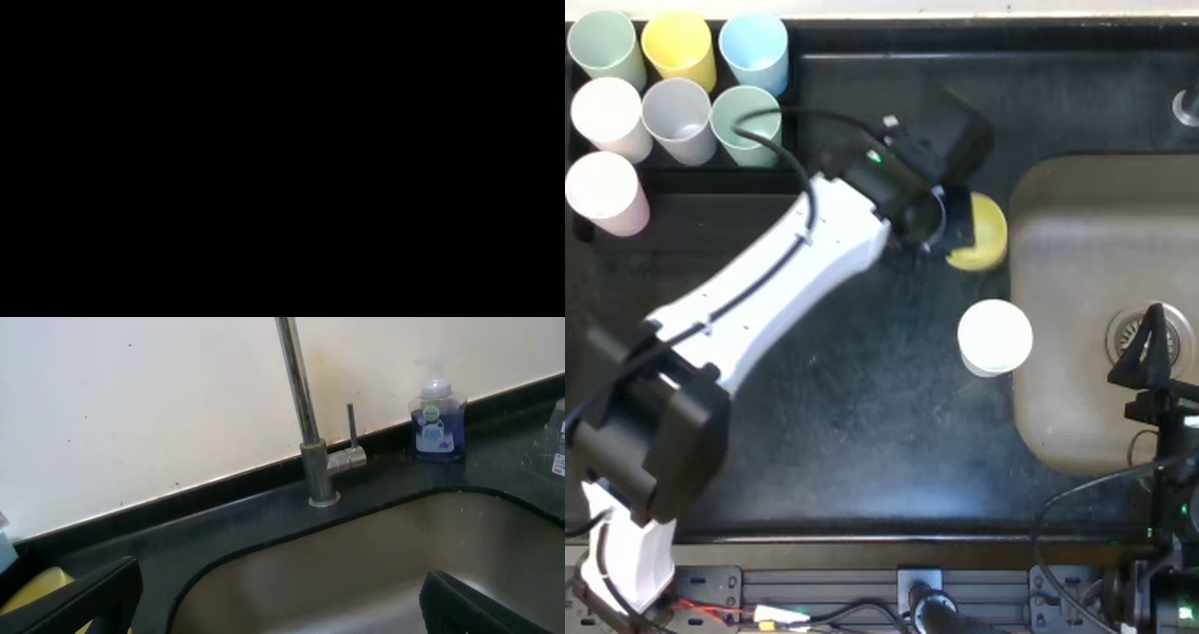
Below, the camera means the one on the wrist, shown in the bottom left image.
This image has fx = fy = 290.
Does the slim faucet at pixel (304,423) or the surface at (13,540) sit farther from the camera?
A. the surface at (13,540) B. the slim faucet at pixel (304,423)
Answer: A.
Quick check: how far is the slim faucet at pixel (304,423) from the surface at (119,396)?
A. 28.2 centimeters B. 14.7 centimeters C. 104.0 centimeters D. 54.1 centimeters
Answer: A.
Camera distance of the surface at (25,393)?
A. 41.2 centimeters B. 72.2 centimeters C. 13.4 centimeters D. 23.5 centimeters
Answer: A.
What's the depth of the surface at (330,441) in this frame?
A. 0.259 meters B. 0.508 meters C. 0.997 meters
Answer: B.
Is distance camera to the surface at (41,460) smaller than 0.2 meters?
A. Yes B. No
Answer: B.
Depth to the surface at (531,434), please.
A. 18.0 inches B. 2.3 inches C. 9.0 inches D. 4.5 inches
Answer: A.
